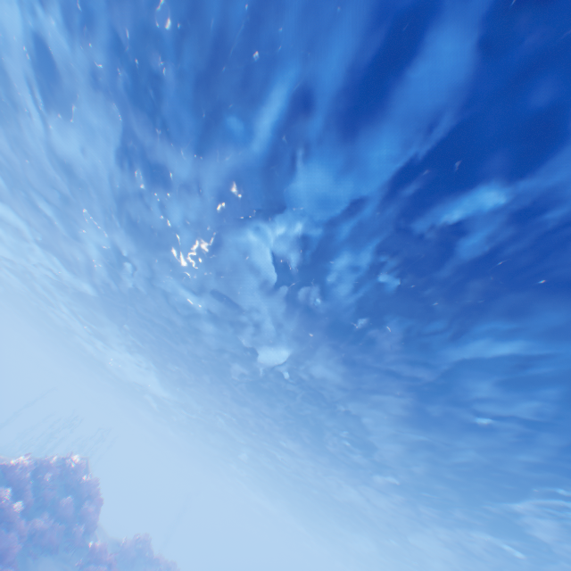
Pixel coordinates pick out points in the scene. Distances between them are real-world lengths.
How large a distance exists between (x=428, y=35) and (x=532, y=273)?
5.96 m

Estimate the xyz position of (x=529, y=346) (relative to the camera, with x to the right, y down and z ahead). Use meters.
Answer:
(7.27, 1.82, 8.51)

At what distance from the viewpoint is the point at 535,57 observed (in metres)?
5.03

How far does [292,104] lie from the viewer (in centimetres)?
731

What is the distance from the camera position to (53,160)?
537 inches

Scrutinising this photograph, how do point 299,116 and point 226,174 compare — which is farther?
point 226,174

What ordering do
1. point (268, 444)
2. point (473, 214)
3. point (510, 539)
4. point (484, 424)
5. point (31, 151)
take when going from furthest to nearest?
point (268, 444)
point (510, 539)
point (31, 151)
point (484, 424)
point (473, 214)

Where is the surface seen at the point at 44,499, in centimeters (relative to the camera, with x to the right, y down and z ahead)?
(-1051, 930, 1243)

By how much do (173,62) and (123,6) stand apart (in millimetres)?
1770

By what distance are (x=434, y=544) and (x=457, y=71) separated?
104 feet

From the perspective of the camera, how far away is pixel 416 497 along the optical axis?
62.0 ft

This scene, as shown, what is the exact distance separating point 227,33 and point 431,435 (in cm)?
1715

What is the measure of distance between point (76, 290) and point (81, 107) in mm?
17919

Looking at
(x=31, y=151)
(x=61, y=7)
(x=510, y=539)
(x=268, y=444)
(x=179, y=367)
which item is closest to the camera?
(x=61, y=7)

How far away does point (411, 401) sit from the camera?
41.8 ft

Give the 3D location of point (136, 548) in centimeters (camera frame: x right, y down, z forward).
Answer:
(-957, 1693, 1839)

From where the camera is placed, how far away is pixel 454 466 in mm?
14430

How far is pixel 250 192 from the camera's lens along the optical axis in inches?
378

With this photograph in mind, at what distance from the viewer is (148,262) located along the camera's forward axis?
15.6 m

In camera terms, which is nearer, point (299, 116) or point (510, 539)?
point (299, 116)

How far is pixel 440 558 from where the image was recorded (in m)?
24.5

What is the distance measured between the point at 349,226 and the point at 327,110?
315 cm

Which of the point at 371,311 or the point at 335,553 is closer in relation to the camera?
the point at 371,311
